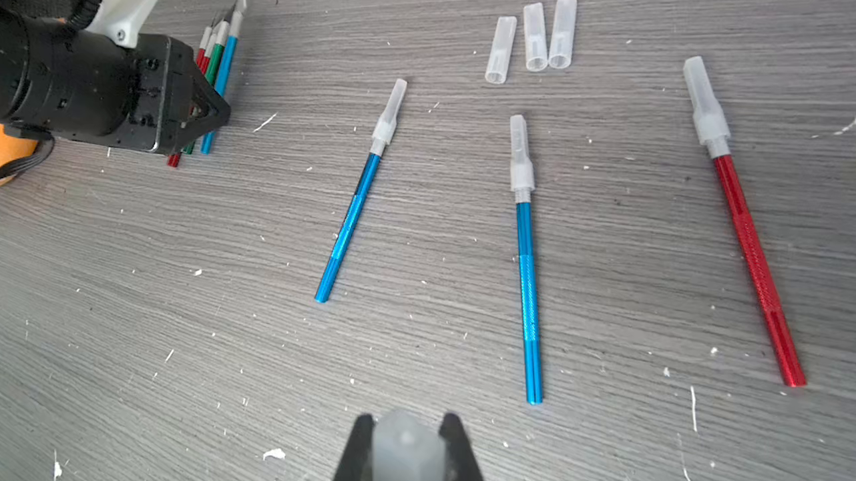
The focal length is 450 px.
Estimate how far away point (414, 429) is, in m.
0.084
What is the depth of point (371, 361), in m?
0.266
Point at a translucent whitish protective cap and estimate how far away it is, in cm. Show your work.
Pixel: (499, 55)
Endpoints: (494, 83), (507, 16)
Size in pixels = sqrt((507 - 494)**2 + (83 - 16)**2) = 68 px
True size ~ 4.4 cm
Distance = focal length * true size / size in pixels = 450 * 4.4 / 68 = 29.1 cm
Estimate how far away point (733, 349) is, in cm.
19.8
